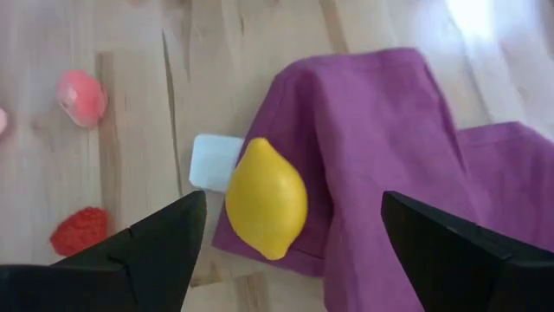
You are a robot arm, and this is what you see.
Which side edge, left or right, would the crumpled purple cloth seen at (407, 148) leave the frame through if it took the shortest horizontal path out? right
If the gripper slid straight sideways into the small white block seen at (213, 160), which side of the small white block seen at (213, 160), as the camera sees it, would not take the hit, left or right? left
